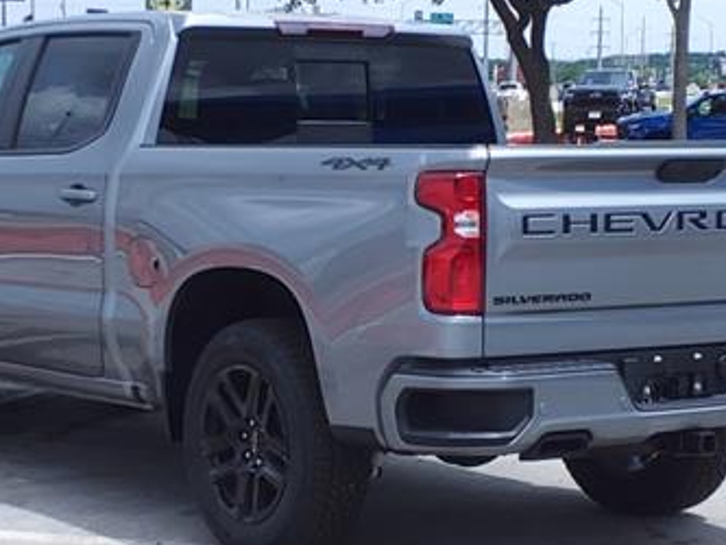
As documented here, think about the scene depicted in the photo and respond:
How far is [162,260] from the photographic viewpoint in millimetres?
6969

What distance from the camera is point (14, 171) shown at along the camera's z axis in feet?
25.8

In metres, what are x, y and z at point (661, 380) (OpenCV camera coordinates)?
(1.03, 0.37, 6.37)

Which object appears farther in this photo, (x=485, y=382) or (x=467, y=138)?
(x=467, y=138)

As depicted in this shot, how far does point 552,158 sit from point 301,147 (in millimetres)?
1031

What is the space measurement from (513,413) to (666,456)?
171 centimetres

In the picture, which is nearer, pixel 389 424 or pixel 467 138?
pixel 389 424

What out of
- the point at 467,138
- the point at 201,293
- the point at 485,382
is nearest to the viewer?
the point at 485,382

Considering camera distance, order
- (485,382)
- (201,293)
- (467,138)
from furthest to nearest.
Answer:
(467,138) > (201,293) > (485,382)

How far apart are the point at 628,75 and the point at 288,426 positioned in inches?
2151

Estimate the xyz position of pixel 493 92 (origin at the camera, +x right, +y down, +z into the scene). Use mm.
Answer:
(599, -825, 8452)

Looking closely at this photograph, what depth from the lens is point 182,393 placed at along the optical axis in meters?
7.17

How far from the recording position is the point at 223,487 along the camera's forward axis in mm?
6850

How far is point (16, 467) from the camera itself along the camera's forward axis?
854 cm

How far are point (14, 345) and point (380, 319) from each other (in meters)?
2.42

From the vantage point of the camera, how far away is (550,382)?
6.00 m

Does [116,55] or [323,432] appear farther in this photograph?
[116,55]

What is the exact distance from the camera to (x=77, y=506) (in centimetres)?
773

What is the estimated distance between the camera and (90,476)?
836 centimetres

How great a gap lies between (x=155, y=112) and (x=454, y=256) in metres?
1.91

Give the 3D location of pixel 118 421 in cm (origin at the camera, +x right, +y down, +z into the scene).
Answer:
(-130, 80, 970)

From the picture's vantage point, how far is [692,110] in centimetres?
4262

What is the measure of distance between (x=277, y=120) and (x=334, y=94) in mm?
327
